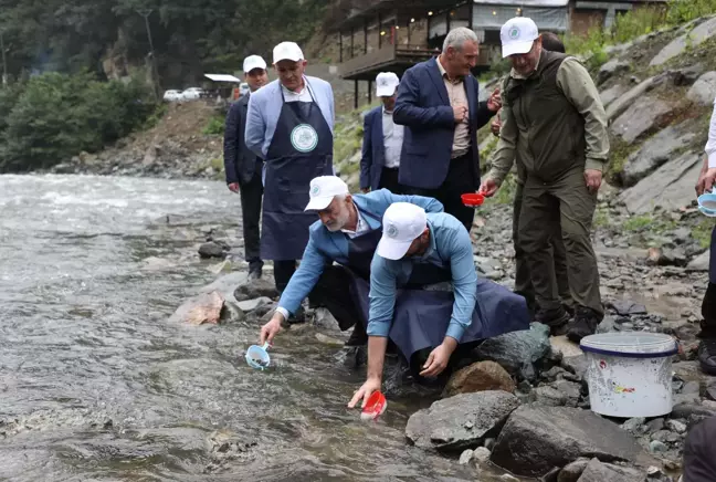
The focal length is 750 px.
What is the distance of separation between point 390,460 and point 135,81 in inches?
2008

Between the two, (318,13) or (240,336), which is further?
(318,13)

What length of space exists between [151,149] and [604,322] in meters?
37.1

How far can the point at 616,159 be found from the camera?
10023mm

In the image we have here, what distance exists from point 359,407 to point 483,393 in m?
0.71

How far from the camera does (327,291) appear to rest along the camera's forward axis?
4.33m

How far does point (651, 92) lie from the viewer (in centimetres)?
1052

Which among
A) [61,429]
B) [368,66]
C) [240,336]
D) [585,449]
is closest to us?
[585,449]

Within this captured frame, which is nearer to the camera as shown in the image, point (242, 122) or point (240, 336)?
point (240, 336)

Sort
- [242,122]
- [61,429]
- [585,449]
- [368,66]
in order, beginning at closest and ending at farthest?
[585,449] → [61,429] → [242,122] → [368,66]

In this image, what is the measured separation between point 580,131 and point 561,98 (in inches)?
8.8

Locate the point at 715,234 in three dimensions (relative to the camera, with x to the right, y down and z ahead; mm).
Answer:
(1825, -31, 3840)

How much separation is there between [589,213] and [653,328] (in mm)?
976

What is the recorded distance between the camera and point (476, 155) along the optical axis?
16.4 feet

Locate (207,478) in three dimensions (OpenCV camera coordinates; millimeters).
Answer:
(-622, 977, 3102)

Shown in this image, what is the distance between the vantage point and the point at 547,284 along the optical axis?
461 centimetres

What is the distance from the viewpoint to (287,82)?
17.2 ft

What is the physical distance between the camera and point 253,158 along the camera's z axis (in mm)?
6699

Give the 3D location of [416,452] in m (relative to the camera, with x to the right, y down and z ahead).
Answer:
(0.26, 0.94, 3.33)

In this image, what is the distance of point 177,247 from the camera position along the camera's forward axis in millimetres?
10477

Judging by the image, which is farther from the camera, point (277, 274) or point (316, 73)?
point (316, 73)

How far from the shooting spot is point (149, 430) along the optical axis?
3.61m

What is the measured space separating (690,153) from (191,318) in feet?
20.7
